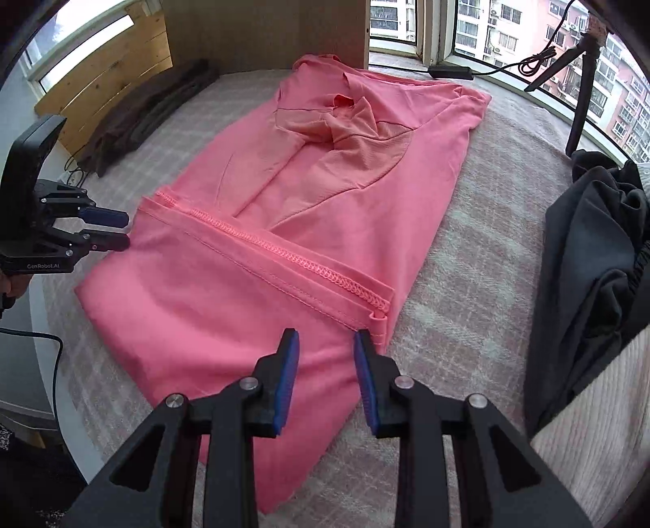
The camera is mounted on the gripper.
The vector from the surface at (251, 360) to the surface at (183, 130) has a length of 13.7 inches.
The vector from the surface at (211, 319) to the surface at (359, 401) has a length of 4.1 inches.
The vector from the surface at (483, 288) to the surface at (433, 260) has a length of 1.5 inches.
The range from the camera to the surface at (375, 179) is 7.2 inches.
